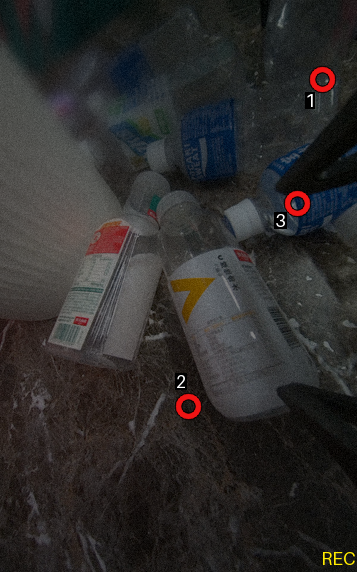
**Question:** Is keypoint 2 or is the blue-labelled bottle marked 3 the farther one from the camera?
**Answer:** keypoint 2

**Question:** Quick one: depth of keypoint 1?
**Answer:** 15.6 centimeters

